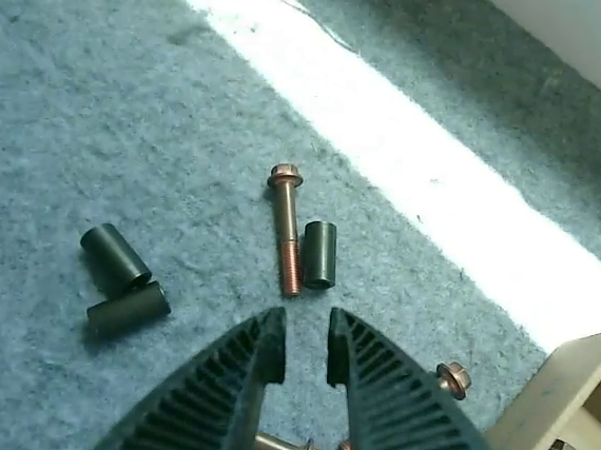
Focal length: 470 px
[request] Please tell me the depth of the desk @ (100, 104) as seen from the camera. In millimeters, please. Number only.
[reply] 283
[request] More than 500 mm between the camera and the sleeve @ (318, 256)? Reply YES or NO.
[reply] NO
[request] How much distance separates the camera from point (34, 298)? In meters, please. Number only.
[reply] 0.234
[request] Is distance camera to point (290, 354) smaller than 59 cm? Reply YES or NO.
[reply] YES
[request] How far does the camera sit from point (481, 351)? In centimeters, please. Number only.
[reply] 26.3
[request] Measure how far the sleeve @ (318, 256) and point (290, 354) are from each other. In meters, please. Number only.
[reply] 0.053
